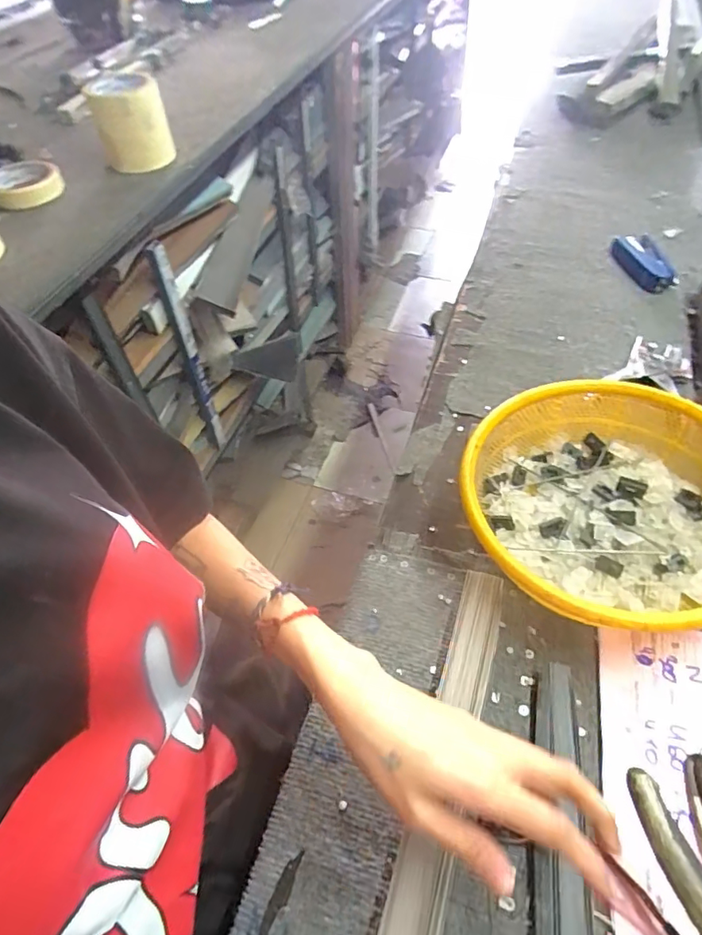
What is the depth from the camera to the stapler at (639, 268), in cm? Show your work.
Edges: (618, 236), (666, 290)
Real size across the view ≈ 9.8 cm
Size in the image = √((666 − 618)² + (290 − 236)²) = 72 px
Focal length ≈ 520 px
Distance = focal length × real size / size in the image = 520 × 9.8 / 72 = 70.8 cm
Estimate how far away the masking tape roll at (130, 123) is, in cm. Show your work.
Edges: (115, 72), (146, 173)
Real size across the view ≈ 14.2 cm
Size in the image = √((146 − 115)² + (173 − 72)²) = 106 px
Distance = focal length × real size / size in the image = 520 × 14.2 / 106 = 69.7 cm
